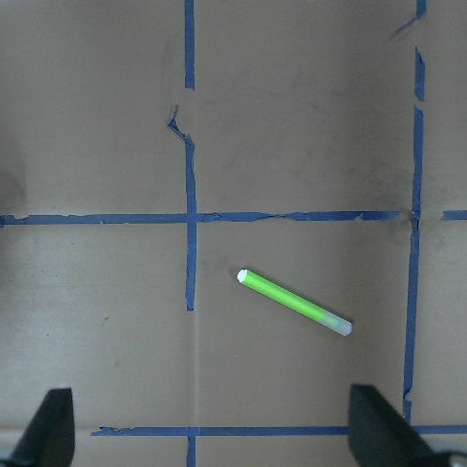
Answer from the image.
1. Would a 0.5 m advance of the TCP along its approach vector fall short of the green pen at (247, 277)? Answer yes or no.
no
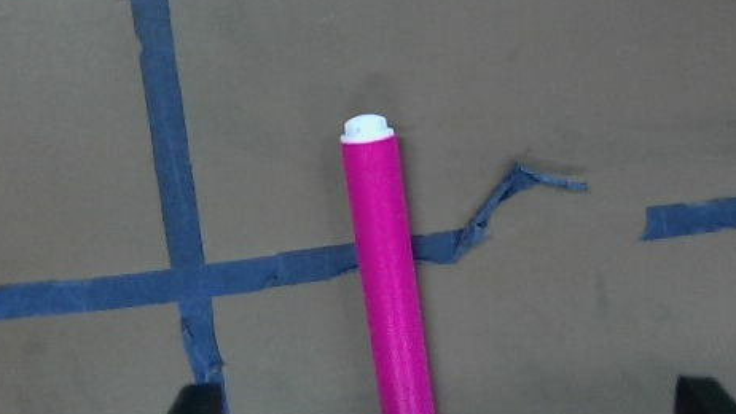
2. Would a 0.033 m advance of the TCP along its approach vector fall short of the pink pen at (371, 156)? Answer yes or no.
yes
